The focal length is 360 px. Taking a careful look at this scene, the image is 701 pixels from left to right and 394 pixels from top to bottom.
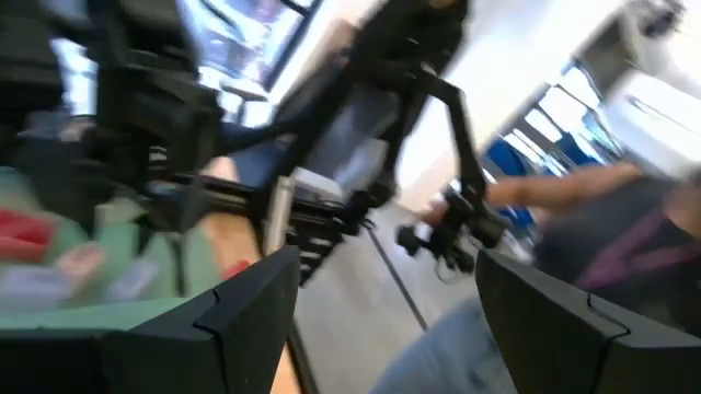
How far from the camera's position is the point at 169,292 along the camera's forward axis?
461 mm

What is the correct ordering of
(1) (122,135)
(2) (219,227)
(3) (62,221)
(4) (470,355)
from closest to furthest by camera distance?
(1) (122,135) → (3) (62,221) → (2) (219,227) → (4) (470,355)

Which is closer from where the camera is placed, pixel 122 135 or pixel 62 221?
pixel 122 135

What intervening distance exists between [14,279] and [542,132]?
13.412 feet

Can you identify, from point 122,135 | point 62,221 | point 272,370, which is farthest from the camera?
point 62,221

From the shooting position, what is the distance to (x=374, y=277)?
7.768 feet

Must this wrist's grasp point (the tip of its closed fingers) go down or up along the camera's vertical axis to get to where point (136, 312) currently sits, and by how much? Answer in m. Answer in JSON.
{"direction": "down", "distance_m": 0.098}

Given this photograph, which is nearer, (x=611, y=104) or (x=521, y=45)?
(x=521, y=45)

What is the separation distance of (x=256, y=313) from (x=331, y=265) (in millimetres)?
2142

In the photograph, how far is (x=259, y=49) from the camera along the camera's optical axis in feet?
10.41

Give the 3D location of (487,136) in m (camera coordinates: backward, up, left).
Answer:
(-3.478, 0.634, -1.319)

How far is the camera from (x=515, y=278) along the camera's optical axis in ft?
0.27

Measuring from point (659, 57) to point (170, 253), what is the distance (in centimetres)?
434.2

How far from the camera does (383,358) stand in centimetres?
186.5

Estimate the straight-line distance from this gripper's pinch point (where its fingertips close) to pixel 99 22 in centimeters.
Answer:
30.5

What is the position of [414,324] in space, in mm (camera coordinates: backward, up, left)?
(-2264, -792, -388)

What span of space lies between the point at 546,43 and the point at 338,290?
277.5cm

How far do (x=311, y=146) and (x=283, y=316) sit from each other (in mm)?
529

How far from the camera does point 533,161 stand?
12.314ft

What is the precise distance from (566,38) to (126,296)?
12.257 feet

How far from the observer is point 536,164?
3767mm

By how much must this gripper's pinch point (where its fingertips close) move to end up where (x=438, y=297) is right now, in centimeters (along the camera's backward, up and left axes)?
(-261.9, -72.4, -64.3)

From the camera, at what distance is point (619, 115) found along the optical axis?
350.8cm

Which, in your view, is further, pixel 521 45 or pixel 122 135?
pixel 521 45

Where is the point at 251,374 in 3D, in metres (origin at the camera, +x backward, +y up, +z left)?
(-0.072, -0.036, 0.021)

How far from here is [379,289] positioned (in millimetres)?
2316

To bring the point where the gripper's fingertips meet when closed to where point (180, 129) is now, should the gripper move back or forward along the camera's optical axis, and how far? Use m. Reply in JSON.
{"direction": "forward", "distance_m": 0.170}
